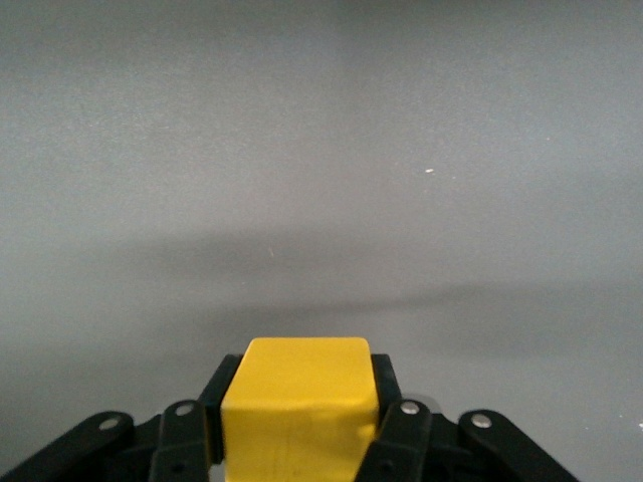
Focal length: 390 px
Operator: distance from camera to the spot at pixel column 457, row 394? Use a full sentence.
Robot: In this image, the depth of the spot at pixel column 457, row 394 is roughly 29.9 cm.
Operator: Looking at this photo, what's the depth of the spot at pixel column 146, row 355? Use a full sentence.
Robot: From the viewpoint of this photo, the spot at pixel column 146, row 355 is 31.4 cm away.
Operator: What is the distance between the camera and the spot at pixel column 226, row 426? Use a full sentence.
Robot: The range from the camera to the spot at pixel column 226, row 426 is 11.5 cm.
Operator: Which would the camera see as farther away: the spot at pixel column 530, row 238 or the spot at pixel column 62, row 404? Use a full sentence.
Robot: Of the spot at pixel column 530, row 238 and the spot at pixel column 62, row 404, the camera is farther from the spot at pixel column 62, row 404.
